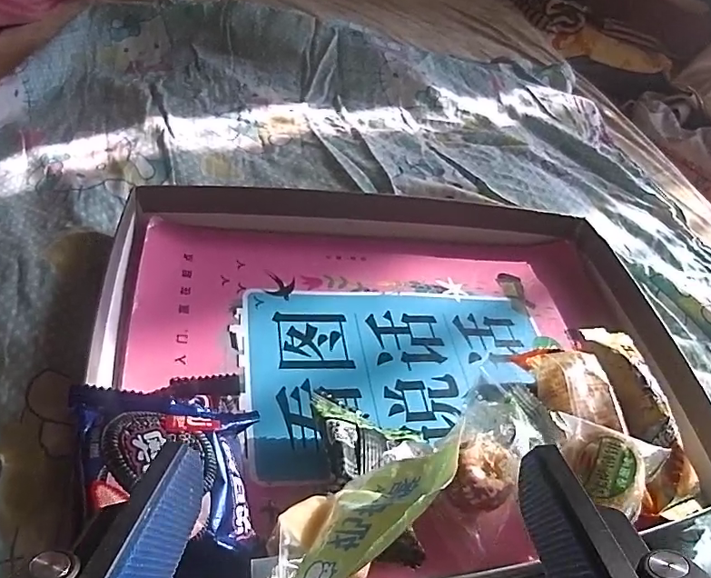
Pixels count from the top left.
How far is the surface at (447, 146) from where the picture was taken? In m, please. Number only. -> 0.510
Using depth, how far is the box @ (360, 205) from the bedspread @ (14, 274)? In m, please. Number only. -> 0.205
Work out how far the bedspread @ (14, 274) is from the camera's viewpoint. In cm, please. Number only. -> 25.9
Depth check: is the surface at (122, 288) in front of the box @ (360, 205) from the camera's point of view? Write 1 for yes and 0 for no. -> 1
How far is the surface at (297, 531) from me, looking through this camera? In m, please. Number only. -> 0.156
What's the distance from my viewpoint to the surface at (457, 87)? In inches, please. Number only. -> 23.7
